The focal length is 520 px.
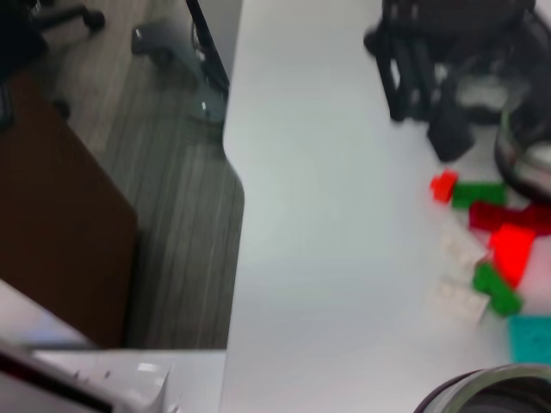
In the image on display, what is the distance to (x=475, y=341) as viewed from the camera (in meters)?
0.31

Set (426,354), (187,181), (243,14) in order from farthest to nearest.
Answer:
1. (187,181)
2. (243,14)
3. (426,354)

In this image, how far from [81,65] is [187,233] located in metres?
0.78

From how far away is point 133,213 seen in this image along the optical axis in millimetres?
1294

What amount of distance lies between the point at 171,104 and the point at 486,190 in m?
1.29

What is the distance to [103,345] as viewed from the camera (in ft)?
3.53

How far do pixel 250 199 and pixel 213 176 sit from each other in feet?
3.21

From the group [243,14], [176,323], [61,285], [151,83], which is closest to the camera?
[243,14]

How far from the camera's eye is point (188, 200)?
1.34m

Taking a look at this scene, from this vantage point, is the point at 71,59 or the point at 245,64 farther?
the point at 71,59

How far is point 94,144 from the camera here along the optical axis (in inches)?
59.63

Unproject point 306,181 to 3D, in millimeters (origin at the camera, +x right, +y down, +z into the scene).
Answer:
(19, -20, 386)

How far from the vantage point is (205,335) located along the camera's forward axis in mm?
1152

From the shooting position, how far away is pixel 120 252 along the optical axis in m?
1.19

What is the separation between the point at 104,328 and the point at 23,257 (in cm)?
31.0

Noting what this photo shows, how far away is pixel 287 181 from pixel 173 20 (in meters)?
1.27

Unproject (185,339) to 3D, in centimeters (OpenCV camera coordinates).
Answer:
(-21.1, 28.8, 116.0)

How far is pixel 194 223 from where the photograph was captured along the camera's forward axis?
1.30m

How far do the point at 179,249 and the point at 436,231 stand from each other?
0.99 m

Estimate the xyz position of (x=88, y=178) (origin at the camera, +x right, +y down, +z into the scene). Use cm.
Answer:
(-39.0, -6.3, 106.5)

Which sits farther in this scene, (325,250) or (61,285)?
(61,285)

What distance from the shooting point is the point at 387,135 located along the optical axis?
39.0 cm

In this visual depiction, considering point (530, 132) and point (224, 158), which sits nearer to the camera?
point (530, 132)
